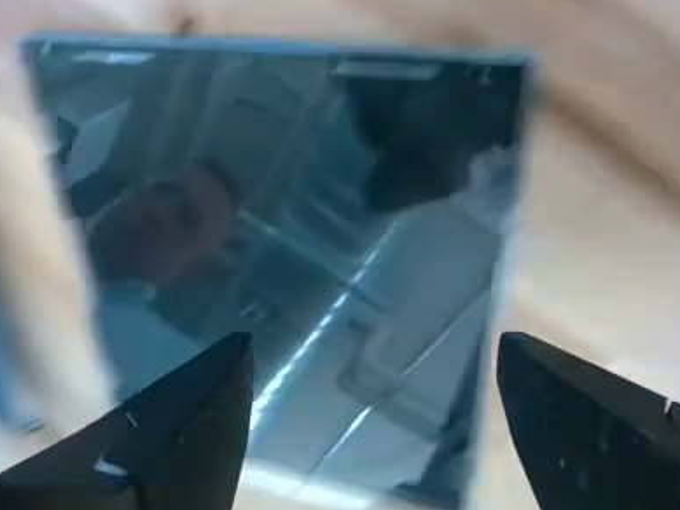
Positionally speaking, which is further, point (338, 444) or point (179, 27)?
point (338, 444)

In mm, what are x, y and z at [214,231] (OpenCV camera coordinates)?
(-33, -6, 147)

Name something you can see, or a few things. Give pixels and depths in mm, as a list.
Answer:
- glossy grey case [305,217]: 138 mm

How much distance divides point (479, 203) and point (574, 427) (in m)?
0.056

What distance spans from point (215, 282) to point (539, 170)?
87mm

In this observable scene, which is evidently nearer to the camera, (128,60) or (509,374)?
(509,374)

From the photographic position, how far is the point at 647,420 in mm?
72

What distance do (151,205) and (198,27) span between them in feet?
0.156

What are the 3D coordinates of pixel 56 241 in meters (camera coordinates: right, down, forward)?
(-0.086, -0.004, 0.171)

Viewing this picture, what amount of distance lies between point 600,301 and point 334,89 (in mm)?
75

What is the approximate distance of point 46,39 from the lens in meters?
0.141

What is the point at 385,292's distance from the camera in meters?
0.141

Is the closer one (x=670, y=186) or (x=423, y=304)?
(x=670, y=186)

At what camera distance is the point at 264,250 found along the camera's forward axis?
0.145 m

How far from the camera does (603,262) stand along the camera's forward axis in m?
0.121

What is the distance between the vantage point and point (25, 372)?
0.208m

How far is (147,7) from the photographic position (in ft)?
0.423

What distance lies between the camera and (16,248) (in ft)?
0.582
